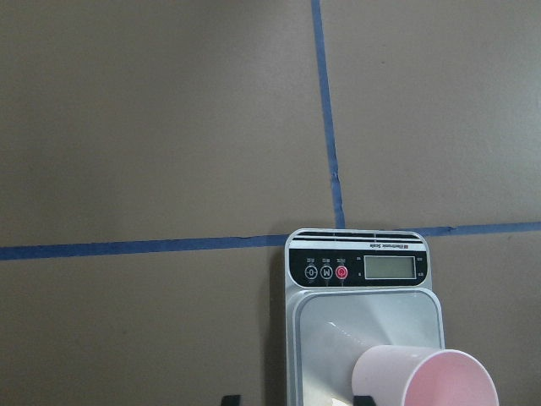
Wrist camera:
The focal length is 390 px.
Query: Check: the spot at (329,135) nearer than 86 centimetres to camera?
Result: yes
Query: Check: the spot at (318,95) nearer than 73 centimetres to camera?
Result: yes
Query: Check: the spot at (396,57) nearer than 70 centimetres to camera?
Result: yes
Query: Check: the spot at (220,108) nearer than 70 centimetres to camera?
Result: yes
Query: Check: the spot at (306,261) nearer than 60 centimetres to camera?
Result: yes
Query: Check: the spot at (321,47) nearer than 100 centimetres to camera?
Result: yes
